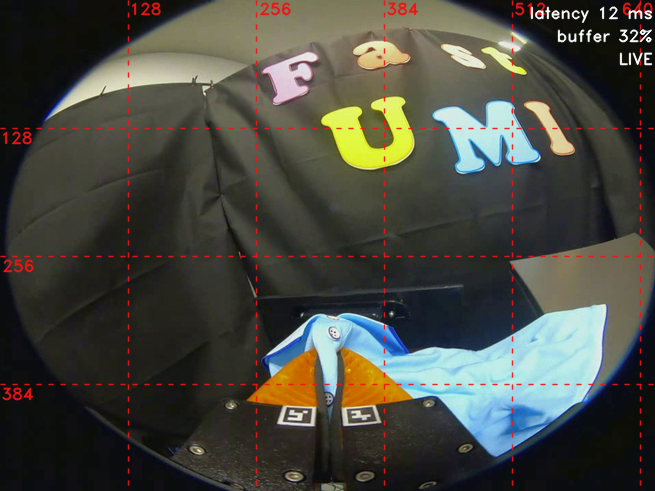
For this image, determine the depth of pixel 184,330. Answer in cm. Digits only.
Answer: 57.9
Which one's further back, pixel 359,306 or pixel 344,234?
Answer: pixel 344,234
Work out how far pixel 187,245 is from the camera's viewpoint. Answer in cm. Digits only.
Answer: 67.0
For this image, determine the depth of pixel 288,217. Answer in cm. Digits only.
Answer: 82.1
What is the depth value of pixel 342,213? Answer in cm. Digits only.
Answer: 80.2
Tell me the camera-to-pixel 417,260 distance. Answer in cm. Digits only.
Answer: 77.6
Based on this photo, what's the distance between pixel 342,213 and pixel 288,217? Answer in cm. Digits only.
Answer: 20.0
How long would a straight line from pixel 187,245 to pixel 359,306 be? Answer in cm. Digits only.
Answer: 64.9
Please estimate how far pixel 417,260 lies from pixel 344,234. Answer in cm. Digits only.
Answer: 29.4
